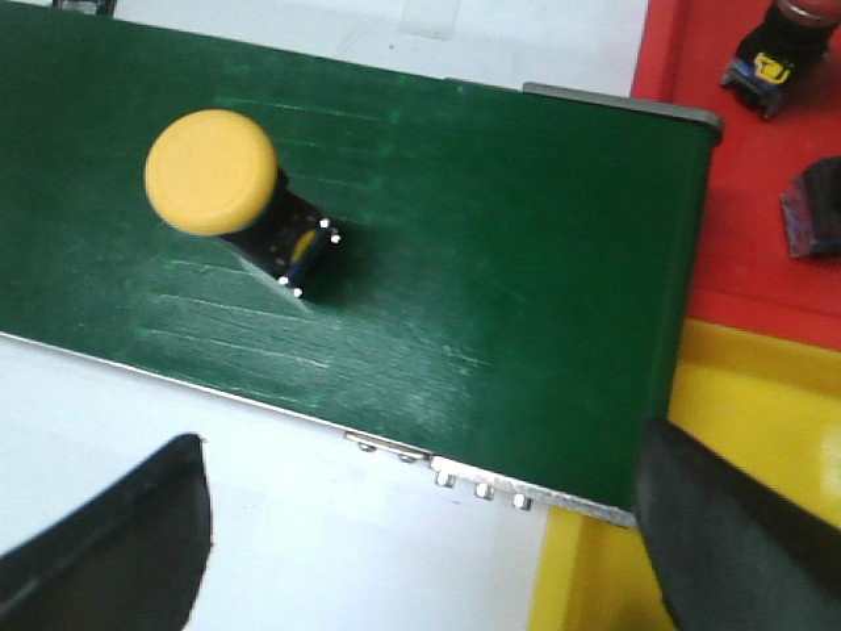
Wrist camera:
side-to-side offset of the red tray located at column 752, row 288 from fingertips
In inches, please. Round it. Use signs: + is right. 6
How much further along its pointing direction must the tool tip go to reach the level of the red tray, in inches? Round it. 7
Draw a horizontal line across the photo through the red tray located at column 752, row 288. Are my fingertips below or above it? below
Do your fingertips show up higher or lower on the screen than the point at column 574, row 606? higher
